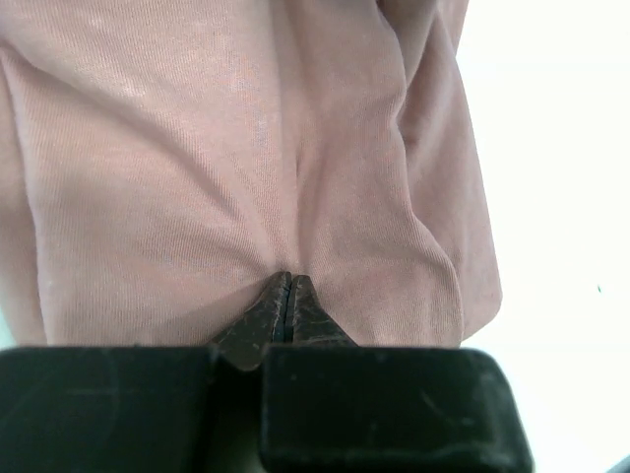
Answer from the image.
The range from the camera to the spot at (263, 295) is 0.118 m.
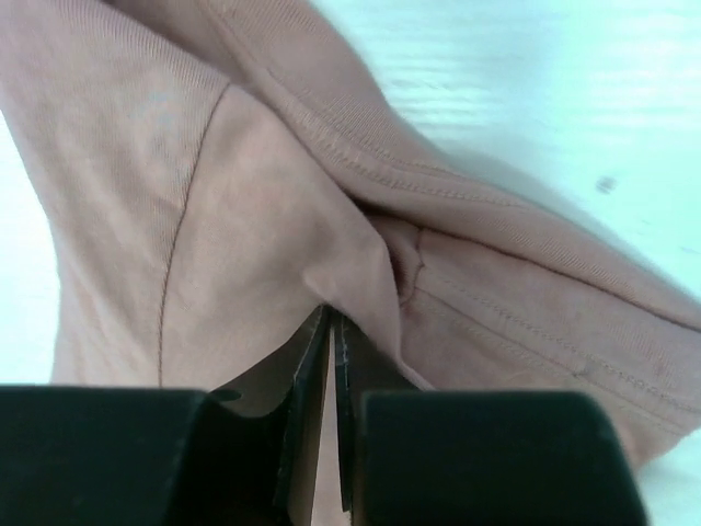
The range from the camera to the spot at (613, 50) is 0.100 m.
